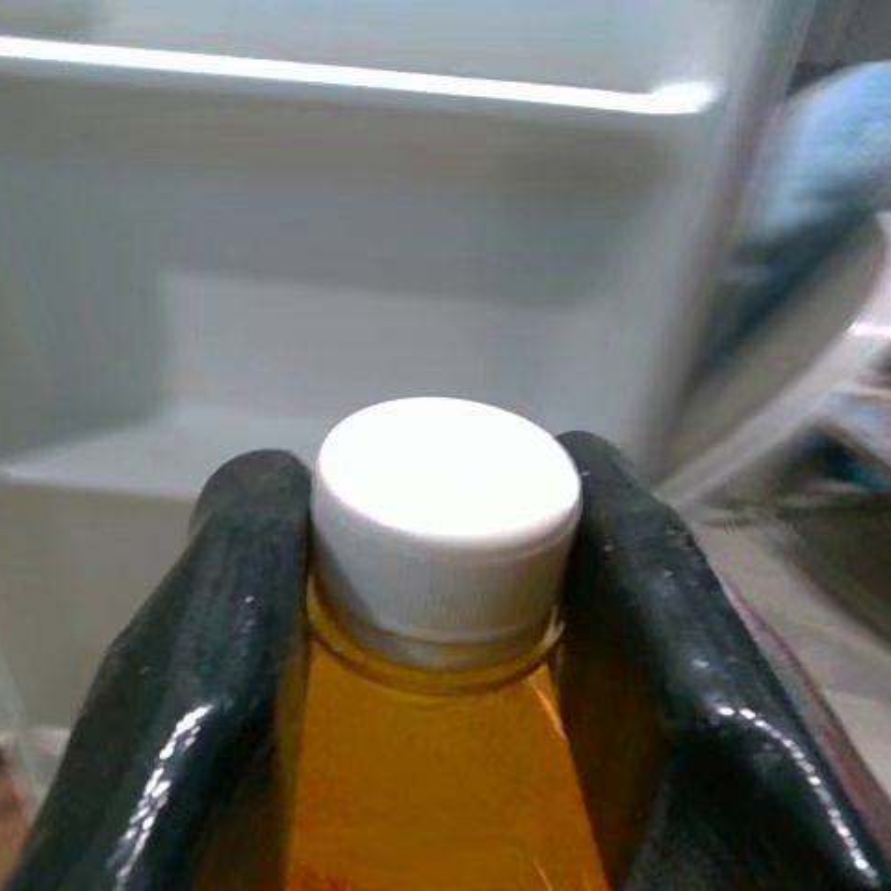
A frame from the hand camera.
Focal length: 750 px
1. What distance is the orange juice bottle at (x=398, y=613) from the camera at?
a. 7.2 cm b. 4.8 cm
a.
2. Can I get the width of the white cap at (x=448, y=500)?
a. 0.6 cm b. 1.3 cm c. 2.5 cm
c.
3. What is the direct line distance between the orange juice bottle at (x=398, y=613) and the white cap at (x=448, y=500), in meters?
0.012 m
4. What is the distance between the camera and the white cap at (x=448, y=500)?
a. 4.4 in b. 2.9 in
b.
